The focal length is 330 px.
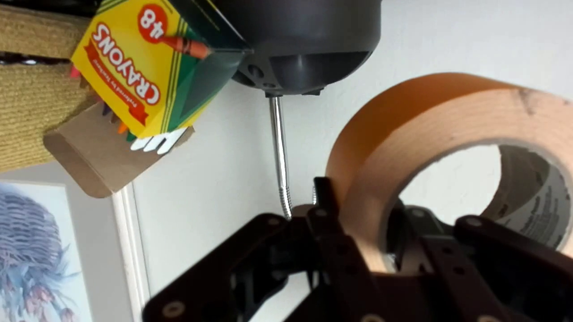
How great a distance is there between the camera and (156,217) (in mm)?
505

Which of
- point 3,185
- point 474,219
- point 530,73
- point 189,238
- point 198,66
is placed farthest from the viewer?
point 3,185

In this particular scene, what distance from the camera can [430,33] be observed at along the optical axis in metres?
0.351

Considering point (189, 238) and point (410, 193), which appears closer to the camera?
point (410, 193)

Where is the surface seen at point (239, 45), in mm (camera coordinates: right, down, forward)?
(-34, -80, 225)

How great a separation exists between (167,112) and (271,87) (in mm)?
101

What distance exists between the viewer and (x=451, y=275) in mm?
85

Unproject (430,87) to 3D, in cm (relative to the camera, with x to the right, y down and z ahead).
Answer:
(5.6, -3.0, 13.1)

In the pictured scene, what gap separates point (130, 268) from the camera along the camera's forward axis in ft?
1.723

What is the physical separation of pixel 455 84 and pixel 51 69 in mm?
301

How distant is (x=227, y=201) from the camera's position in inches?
18.53

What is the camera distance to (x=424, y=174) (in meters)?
0.391

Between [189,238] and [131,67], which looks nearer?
[131,67]

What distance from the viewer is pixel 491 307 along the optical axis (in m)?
0.073

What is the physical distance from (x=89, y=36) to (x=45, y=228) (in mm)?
488

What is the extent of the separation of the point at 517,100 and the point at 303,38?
160mm

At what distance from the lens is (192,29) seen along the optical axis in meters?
0.190

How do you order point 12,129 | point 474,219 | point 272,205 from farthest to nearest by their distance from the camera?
point 272,205
point 12,129
point 474,219

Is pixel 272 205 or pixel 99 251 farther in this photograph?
pixel 99 251

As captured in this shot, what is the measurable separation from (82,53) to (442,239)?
0.789 feet

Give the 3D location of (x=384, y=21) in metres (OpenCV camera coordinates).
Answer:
(0.103, -0.152, 0.354)

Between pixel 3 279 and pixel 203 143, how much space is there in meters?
0.525

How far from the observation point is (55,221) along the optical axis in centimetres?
54.9
